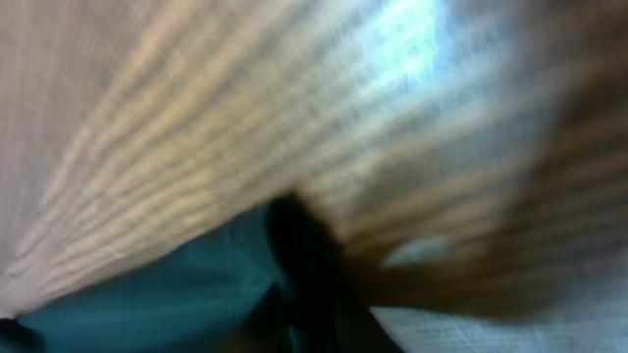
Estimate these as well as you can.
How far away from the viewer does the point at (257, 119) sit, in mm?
Roughly 85 millimeters from the viewpoint.
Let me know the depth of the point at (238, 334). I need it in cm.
Depth: 5.9 centimeters.
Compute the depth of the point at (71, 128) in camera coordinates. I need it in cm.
The point at (71, 128) sits about 13.7 centimeters away.
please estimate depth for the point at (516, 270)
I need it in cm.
Its depth is about 6.8 centimeters.
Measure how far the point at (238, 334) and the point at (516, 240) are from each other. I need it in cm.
Looks like 5.9 centimeters.
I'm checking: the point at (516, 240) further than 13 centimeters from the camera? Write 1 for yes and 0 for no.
0
